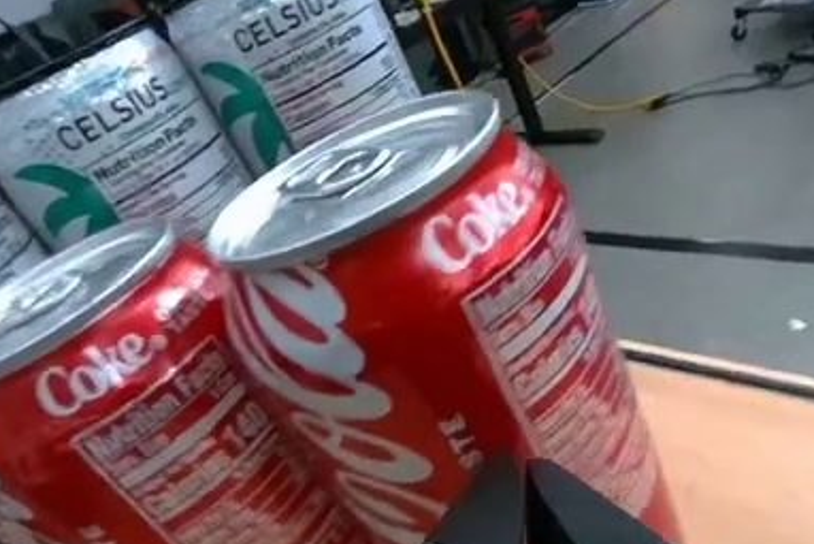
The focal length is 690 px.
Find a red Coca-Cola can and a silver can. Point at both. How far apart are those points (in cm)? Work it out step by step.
Red Coca-Cola can: at (422, 338), depth ≈ 10.5 cm
Silver can: at (96, 139), depth ≈ 15.8 cm
Gap in the image plane ≈ 9.2 cm
Depth gap = 15.8 − 10.5 = 5.3 cm
Straight-line distance = √(gap in the image plane² + depth gap²) = √(9.2² + 5.3²) = 10.6 cm
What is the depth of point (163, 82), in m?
0.165
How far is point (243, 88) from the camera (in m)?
0.177
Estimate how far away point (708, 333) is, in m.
1.707
